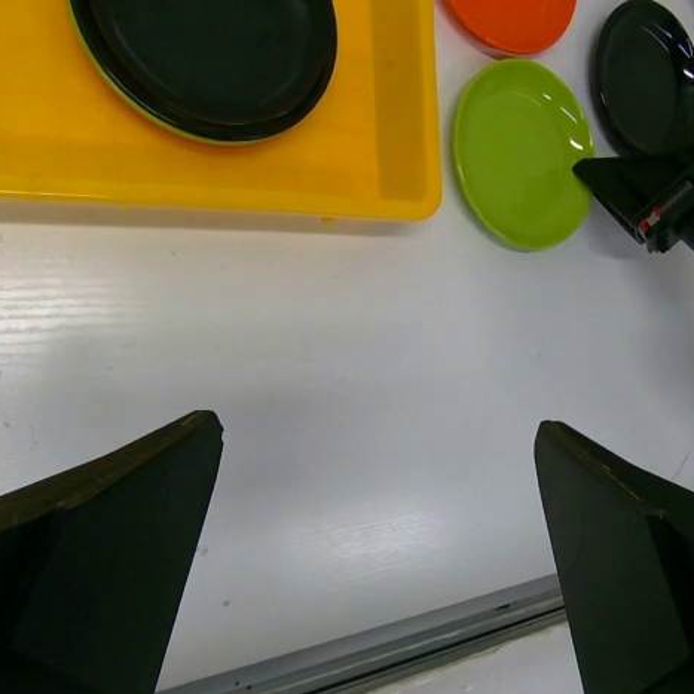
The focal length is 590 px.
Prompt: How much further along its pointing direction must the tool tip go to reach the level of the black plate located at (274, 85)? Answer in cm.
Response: 27.6 centimetres

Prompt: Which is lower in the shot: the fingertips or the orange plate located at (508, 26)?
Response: The fingertips

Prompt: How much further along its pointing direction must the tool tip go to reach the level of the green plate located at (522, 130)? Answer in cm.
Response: 37.1 centimetres

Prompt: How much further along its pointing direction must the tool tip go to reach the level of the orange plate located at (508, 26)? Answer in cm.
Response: 42.2 centimetres

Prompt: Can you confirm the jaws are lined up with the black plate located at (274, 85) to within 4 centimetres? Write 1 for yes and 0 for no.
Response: 0

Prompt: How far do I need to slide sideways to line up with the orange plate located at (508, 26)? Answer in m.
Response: Right: 0.091 metres

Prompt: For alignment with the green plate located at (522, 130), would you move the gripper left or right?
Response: Right

